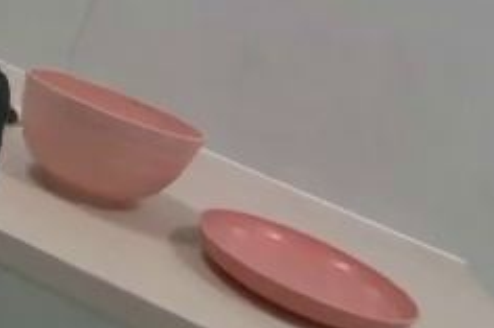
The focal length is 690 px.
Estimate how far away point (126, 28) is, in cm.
101.3
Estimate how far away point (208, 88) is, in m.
0.98
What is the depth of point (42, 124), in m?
0.49
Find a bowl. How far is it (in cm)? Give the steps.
Position in the image: (111, 147)
Endpoints: (22, 116), (176, 177)
Span in pixels = √((176 − 22)² + (177 − 116)²) = 166 px
Real span ≈ 12.2 cm
Distance from the camera = focal length × real span / span in pixels = 690 × 12.2 / 166 = 50.7 cm
